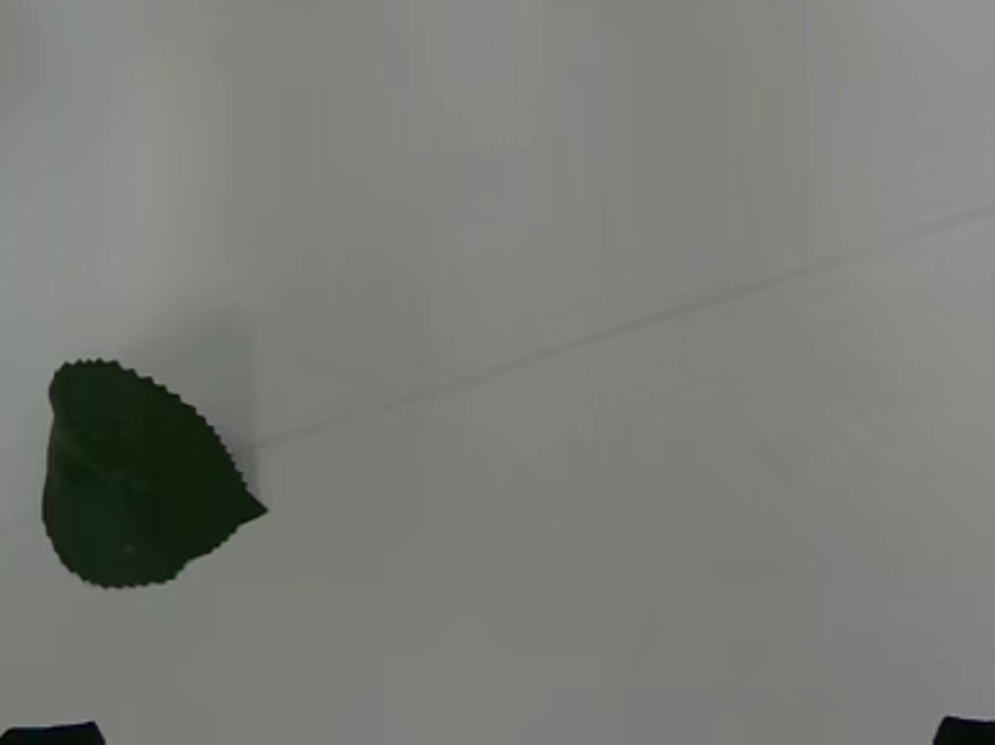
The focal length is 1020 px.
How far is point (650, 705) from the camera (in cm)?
32.2
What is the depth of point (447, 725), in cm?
33.6
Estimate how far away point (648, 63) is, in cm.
43.3
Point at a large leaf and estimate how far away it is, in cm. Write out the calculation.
Location: (127, 475)
Endpoints: (57, 374), (184, 565)
Span in pixels = sqrt((184 - 57)**2 + (565 - 374)**2) = 229 px
Actual span ~ 9.4 cm
Depth = focal length * actual span / span in pixels = 1020 * 9.4 / 229 = 41.9 cm
